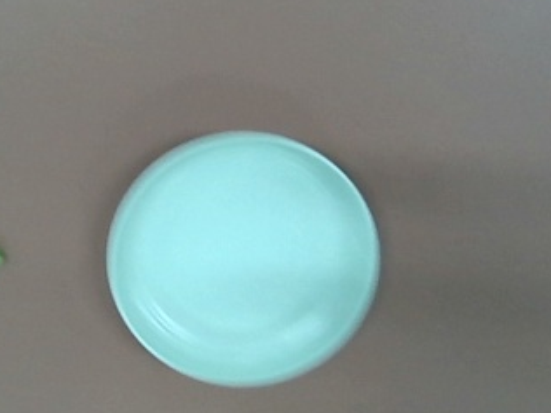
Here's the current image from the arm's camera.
the depth at the point at 290,93 (m)? Leave out the unit. 0.491
Figure out the depth difference between the point at 424,406 and the closer point at 211,166
(in m) Leave out the unit. 0.088
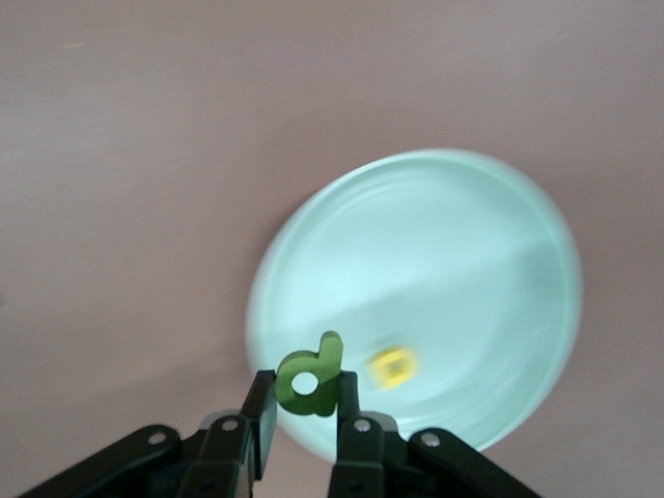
the depth at the point at 324,468 (m)? Leave out the unit. 0.275
